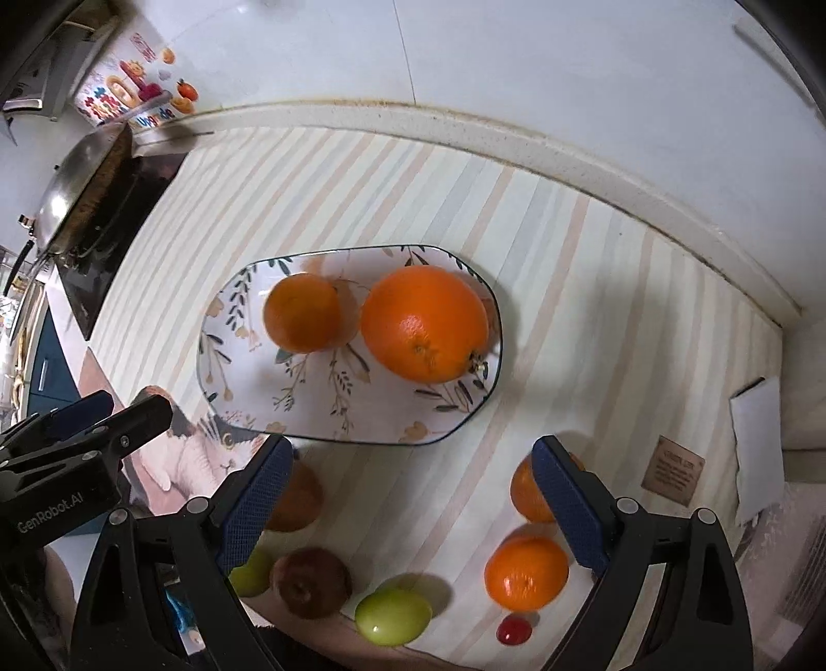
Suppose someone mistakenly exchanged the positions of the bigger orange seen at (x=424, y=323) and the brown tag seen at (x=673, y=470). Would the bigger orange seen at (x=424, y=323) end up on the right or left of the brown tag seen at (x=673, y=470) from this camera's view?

right

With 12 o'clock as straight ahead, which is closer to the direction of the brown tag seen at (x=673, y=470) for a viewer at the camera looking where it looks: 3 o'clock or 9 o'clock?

3 o'clock

